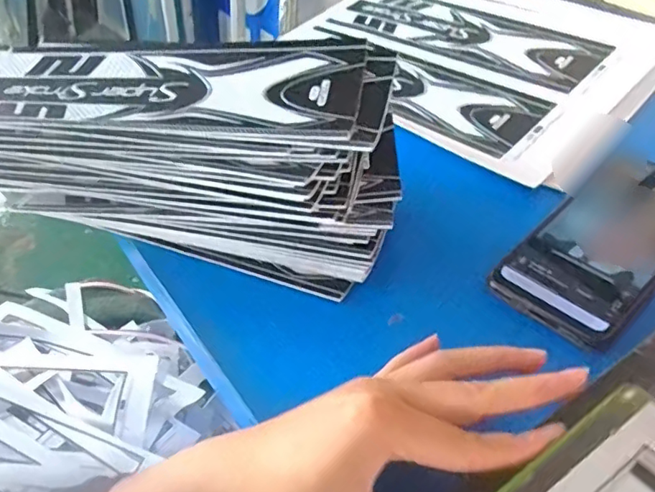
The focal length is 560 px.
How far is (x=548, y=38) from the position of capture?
56.5cm

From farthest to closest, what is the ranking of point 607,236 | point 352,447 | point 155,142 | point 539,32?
point 539,32 > point 607,236 > point 155,142 > point 352,447

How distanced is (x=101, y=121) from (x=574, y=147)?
1.138 ft

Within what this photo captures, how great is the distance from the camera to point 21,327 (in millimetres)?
706

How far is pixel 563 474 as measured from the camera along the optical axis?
0.815ft

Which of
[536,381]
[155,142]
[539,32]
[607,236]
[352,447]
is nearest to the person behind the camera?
[352,447]

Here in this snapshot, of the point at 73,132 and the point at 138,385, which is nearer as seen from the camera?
the point at 73,132

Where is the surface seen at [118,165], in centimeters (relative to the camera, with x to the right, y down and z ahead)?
(-13.6, -5.2, 35.9)

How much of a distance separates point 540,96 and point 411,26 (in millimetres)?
173

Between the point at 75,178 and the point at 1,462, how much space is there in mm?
369

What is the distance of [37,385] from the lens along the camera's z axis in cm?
62.4

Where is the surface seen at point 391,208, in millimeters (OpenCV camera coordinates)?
(42, -25, 385)

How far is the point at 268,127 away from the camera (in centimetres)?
33.5

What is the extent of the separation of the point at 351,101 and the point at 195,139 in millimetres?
95

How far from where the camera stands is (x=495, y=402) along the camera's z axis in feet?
0.84

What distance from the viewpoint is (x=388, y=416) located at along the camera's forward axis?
235 millimetres

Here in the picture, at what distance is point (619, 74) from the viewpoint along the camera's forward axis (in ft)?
1.68

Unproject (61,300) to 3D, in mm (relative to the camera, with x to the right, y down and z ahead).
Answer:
(-421, 86, 856)

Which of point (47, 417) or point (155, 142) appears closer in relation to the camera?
point (155, 142)

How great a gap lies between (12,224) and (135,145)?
6.941 ft

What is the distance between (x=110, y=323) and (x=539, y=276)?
2.228ft

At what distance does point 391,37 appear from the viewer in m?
0.60
